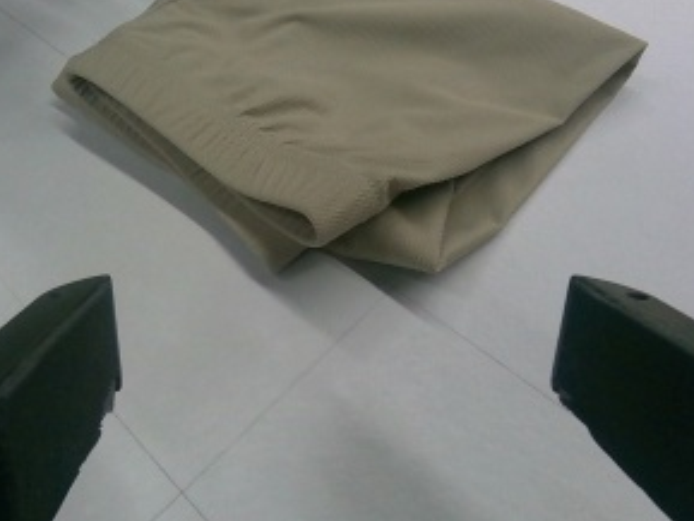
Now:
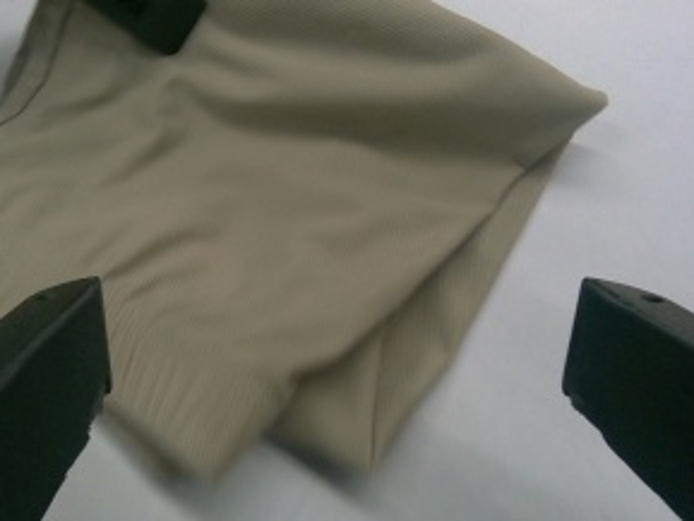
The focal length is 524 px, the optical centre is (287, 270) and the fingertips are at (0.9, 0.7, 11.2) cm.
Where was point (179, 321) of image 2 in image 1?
[301, 147]
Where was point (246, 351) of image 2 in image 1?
[353, 167]
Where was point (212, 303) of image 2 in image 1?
[326, 141]
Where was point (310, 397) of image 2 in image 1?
[395, 216]
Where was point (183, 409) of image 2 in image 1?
[305, 189]
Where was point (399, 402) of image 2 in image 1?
[457, 246]
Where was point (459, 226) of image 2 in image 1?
[532, 127]
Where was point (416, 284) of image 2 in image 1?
[488, 160]
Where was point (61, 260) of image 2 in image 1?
[211, 95]
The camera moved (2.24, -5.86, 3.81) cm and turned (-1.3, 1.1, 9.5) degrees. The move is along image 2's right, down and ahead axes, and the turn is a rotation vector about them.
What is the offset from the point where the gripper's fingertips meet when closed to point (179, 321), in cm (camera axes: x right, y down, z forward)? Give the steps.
Match in image 1: (301, 147)
Lens distortion: small
Corrected for the turn = (301, 147) rotated by (1.3, -1.1, -9.5) degrees = (269, 135)
Shift in y = 135 - 321 = -186 px
Pixels from centre = 135 - 270 = -135 px
Depth = (focal length * move down - pixels from centre * move ahead) / shift = (524 * (-5.86) - (-135) * 3.81) / (-186) = (-3070.64 - (-514.35)) / (-186) = -2556.29 / (-186) = 13.7 cm
Right of the camera = (x - centre x) * depth / focal length = (179 - 287) * 13.7 / 524 = -2.8 cm
Down from the camera = (y - centre y) * depth / focal length = (321 - 270) * 13.7 / 524 = 1.3 cm
From the fingertips = (right, down, depth) - fingertips = (-2.8, 1.3, 13.7) - (0.9, 0.7, 11.2) = (-3.7, 0.6, 2.5) cm
Between the fingers? no
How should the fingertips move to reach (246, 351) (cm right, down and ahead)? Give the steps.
Match in image 1: (353, 167)
Lens distortion: small
Corrected for the turn = (353, 167) rotated by (1.3, -1.1, -9.5) degrees = (324, 146)
Shift in y = 146 - 351 = -205 px
Pixels from centre = 146 - 270 = -124 px
Depth = (focal length * move down - pixels from centre * move ahead) / shift = (524 * (-5.86) - (-124) * 3.81) / (-205) = (-3070.64 - (-472.44)) / (-205) = -2598.2 / (-205) = 12.7 cm
Right of the camera = (x - centre x) * depth / focal length = (246 - 287) * 12.7 / 524 = -1.0 cm
Down from the camera = (y - centre y) * depth / focal length = (351 - 270) * 12.7 / 524 = 2.0 cm
From the fingertips = (right, down, depth) - fingertips = (-1.0, 2.0, 12.7) - (0.9, 0.7, 11.2) = (-1.9, 1.3, 1.5) cm
Between the fingers? maybe
